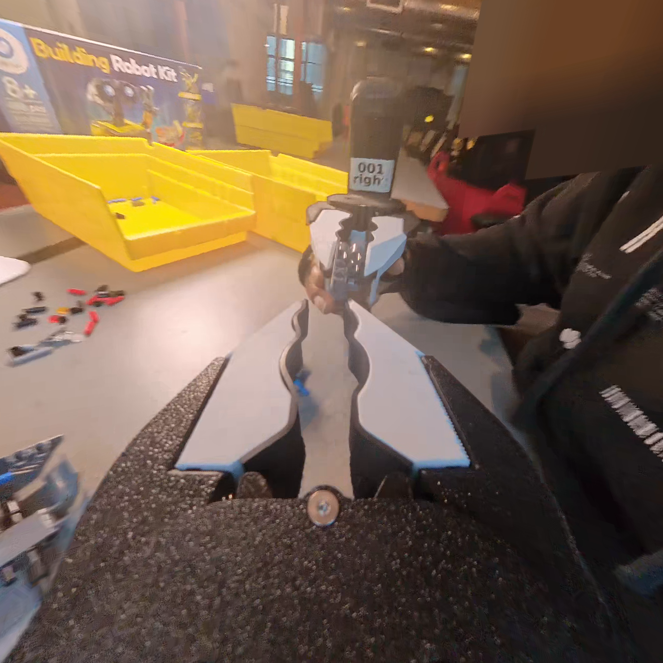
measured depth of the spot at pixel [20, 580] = 13.3 cm
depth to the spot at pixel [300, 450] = 19.9 cm
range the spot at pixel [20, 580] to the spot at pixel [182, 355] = 16.0 cm
